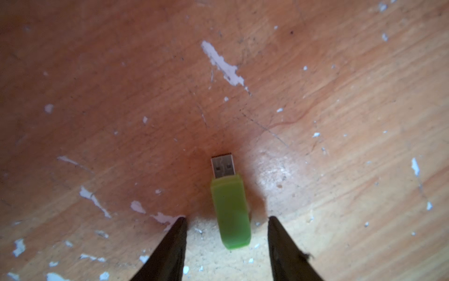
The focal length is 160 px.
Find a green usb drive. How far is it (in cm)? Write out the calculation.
Location: (226, 184)
Endpoints: (214, 204), (245, 198)
Size in the image = sqrt((245 - 214)^2 + (204 - 198)^2) = 32 px
Real size ≈ 1.7 cm
Depth = focal length * real size / size in the image = 160 * 1.7 / 32 = 8.5 cm
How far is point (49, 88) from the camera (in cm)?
7.7
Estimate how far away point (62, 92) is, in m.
0.08
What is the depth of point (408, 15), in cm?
8.5
